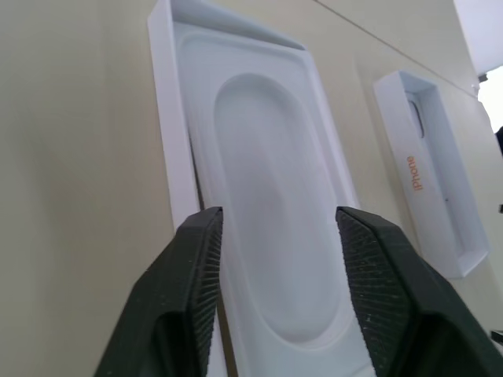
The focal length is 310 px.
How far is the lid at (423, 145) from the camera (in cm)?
26.7
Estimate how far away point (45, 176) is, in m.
0.104
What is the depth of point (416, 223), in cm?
27.2
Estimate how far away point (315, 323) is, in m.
0.154
